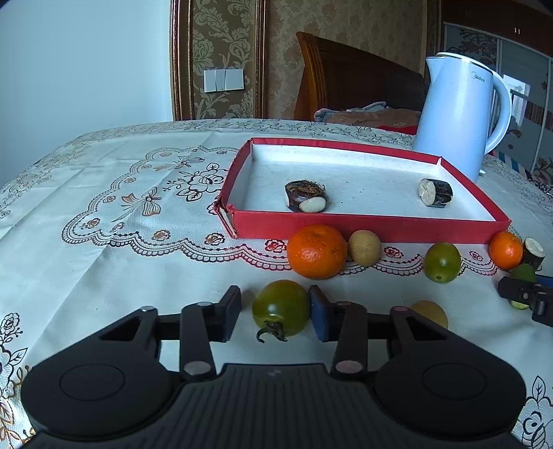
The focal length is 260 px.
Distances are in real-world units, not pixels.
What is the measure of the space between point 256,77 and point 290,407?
114.7cm

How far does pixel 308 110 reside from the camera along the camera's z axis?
1.17 meters

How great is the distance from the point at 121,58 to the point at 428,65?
91.5 cm

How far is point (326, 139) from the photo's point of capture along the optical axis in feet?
1.61

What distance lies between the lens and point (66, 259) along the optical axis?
0.611 feet

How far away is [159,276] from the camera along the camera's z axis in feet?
0.60

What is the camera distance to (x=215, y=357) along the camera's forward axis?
134 millimetres

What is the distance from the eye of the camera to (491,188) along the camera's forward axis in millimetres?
372

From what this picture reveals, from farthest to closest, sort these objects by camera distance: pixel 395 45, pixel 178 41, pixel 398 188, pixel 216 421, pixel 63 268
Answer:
pixel 395 45, pixel 178 41, pixel 398 188, pixel 63 268, pixel 216 421

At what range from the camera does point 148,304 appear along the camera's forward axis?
160 millimetres

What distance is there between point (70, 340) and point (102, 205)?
0.19 metres

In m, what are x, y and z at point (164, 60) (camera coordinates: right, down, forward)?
(-0.384, -0.595, 0.706)

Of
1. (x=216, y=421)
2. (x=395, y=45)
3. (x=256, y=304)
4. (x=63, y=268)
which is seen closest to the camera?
(x=216, y=421)

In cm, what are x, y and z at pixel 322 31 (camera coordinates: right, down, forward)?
(26.3, -108.4, 109.2)

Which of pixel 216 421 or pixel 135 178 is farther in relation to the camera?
pixel 135 178

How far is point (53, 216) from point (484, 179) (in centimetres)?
75.5

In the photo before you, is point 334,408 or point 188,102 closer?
point 334,408

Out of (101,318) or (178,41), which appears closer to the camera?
(101,318)

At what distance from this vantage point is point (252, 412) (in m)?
0.04

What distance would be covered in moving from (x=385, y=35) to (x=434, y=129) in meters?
1.77

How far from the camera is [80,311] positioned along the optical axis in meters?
0.14

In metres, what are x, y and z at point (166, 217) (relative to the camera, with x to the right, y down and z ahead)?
(-0.109, -0.012, 0.247)

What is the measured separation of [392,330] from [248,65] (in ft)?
3.62
